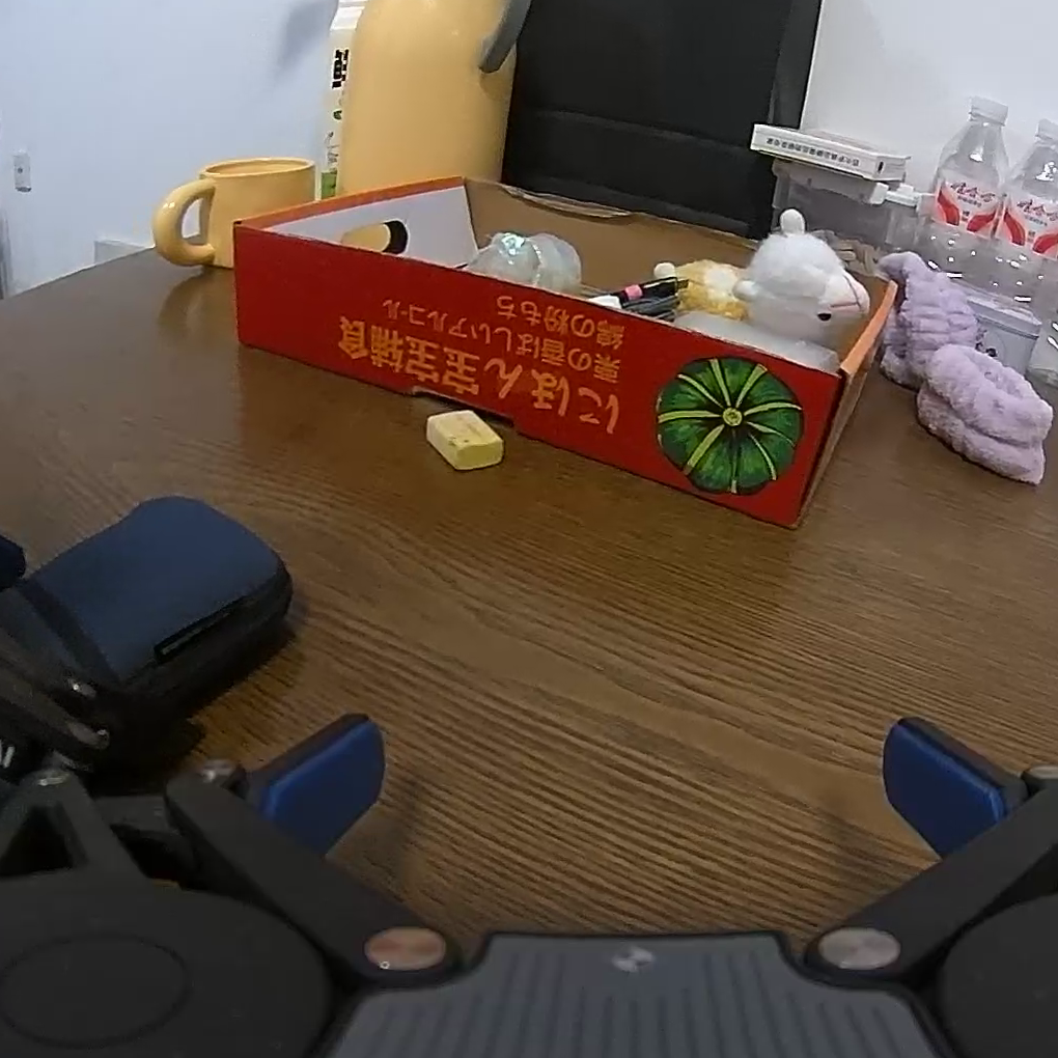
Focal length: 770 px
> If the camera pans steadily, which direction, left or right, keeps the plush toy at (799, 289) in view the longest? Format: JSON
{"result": "right"}
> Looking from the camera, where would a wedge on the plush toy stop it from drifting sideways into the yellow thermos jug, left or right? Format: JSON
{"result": "left"}
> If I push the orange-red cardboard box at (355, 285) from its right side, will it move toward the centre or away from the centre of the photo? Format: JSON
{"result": "away from the centre"}
